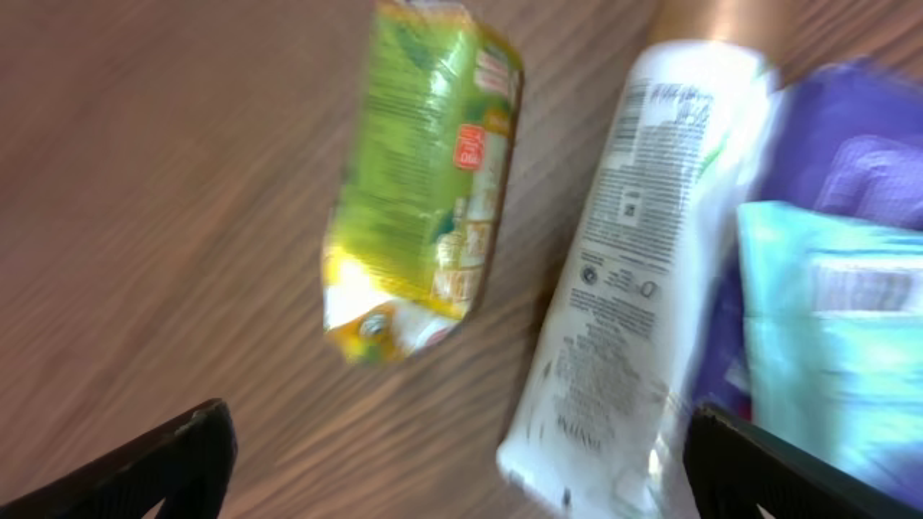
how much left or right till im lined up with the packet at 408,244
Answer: left: 1.9 centimeters
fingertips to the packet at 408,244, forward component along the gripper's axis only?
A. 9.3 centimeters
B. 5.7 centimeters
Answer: A. 9.3 centimeters
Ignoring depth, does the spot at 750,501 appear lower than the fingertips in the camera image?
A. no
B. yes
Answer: B. yes
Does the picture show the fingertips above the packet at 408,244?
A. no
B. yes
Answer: A. no
